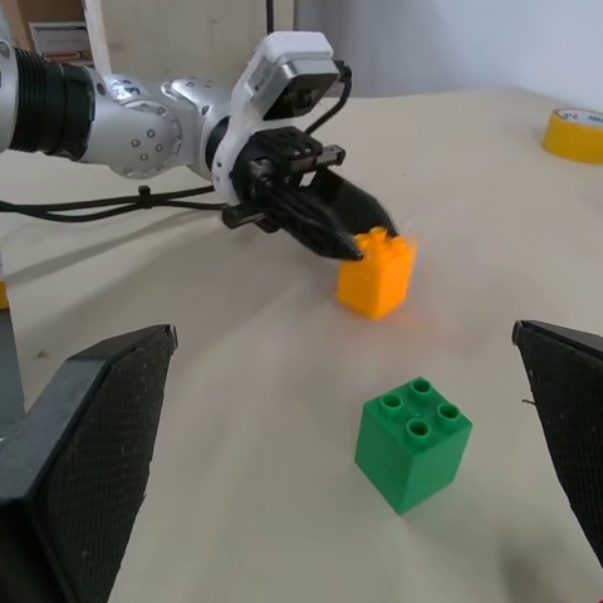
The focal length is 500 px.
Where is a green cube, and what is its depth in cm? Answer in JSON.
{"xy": [413, 444], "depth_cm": 18.5}
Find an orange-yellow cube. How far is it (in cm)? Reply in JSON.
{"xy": [376, 274], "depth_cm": 28.5}
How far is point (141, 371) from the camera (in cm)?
8.5
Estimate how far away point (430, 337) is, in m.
0.29
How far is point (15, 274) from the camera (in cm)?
31.8
